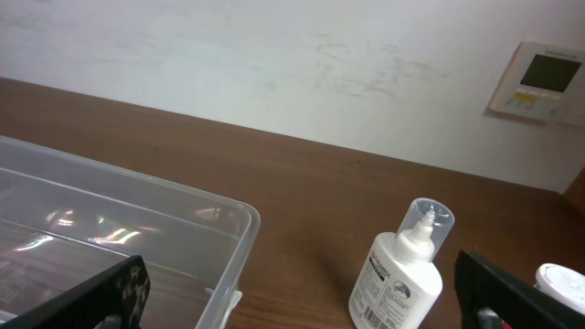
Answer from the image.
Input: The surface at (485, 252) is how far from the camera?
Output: That's 40.7 cm.
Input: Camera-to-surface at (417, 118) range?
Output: It's 59.5 cm away.
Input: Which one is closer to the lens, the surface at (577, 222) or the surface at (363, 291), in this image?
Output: Pretty sure it's the surface at (363, 291).
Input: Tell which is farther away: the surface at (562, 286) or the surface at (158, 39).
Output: The surface at (158, 39), it's more distant.
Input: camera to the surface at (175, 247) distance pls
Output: It's 29.4 cm away.
